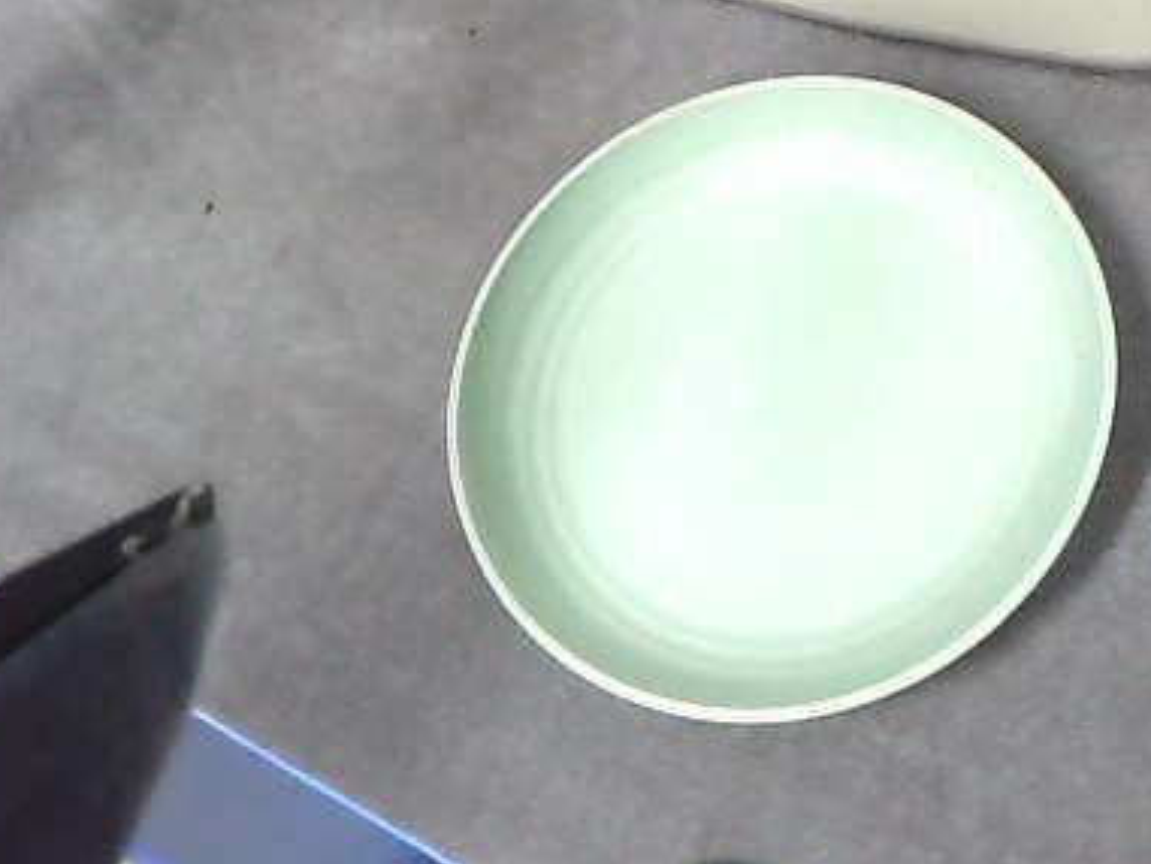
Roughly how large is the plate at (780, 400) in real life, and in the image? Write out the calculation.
Physical size ≈ 19.7 cm
Edges: (451, 400), (1113, 400)
Size in the image = 1113 - 451 = 662 px
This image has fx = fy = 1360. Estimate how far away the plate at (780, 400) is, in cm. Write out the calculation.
Depth = focal length · physical size / size in the image = 1360 · 19.7 / 662 = 40.5 cm
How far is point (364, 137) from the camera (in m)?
0.519
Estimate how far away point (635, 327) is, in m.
0.438
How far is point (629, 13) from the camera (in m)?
0.507
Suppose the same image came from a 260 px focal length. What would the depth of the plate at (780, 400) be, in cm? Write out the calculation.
Depth = focal length · physical size / size in the image = 260 · 19.7 / 662 = 7.7 cm
